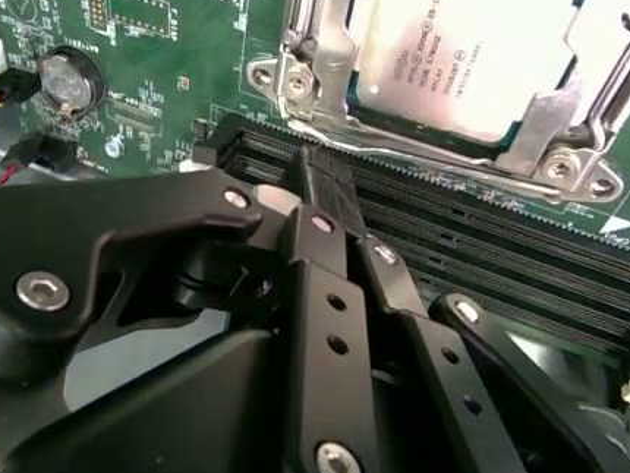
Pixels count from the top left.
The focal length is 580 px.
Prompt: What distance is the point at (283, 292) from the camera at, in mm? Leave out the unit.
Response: 100

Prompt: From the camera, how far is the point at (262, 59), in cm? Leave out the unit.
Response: 16.0

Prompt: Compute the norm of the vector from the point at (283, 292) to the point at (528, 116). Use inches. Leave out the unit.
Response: 3.1

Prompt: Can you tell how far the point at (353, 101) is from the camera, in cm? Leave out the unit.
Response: 15.2

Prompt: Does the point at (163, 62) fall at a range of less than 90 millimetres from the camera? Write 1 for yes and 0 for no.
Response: 0

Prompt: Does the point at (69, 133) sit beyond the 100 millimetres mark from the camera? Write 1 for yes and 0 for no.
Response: 1

